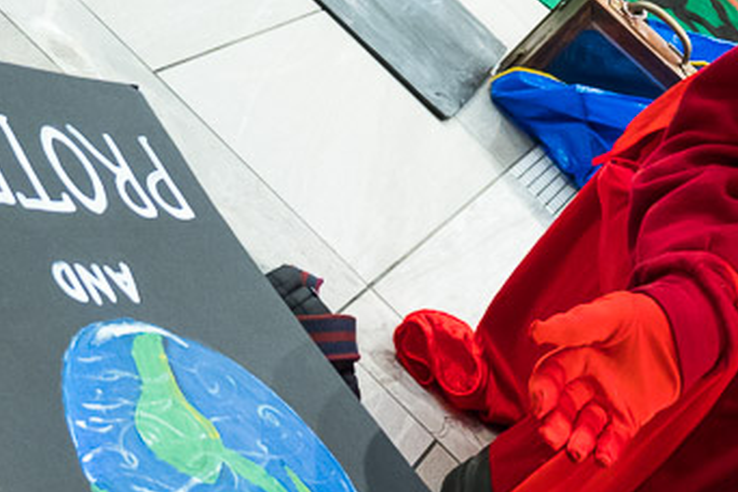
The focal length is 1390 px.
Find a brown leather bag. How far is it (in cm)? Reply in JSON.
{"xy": [605, 44], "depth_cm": 212.5}
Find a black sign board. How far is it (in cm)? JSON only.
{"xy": [201, 490], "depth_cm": 84.2}
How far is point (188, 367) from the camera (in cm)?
89.4
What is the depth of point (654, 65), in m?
2.135
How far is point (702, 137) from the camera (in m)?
1.172
